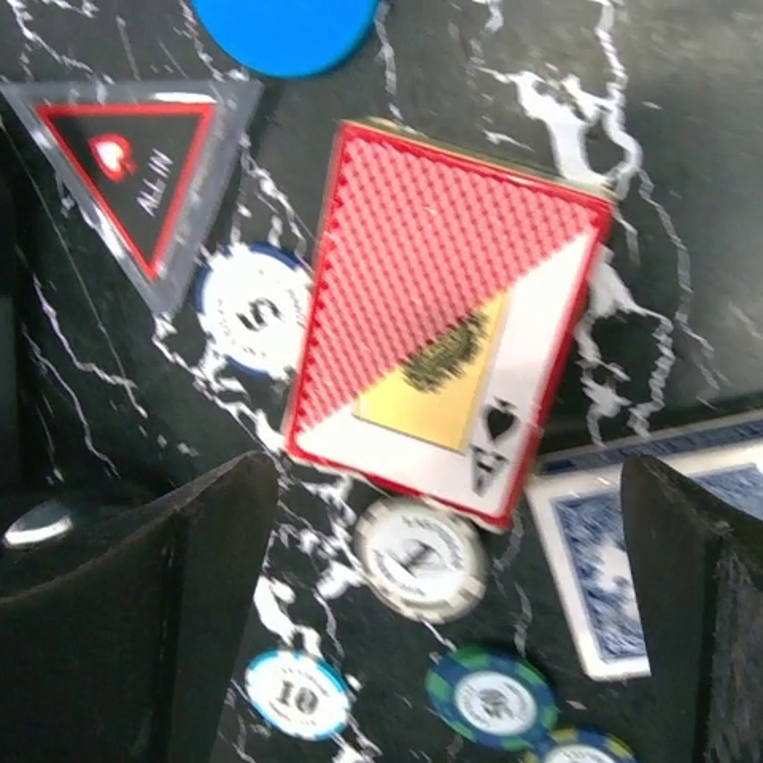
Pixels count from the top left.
Q1. In the left-right direction, how far is the blue round button from the fingers?
A1. Left by 3.8 centimeters.

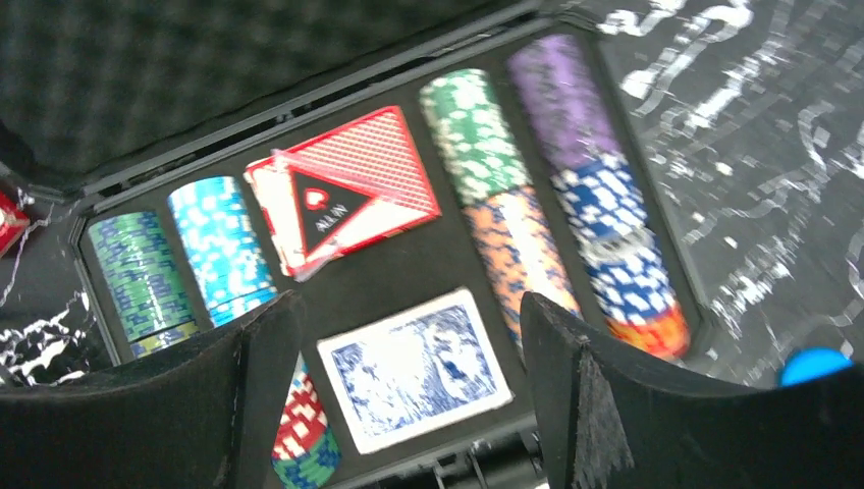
Q2. In the left-right direction, how far is the blue round button from the fingers?
A2. Right by 25.9 centimeters.

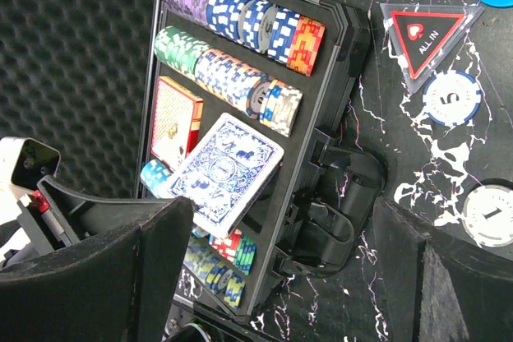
Q3. In the left-right direction, how far is the black case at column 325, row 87 from the fingers?
A3. Right by 2.9 centimeters.

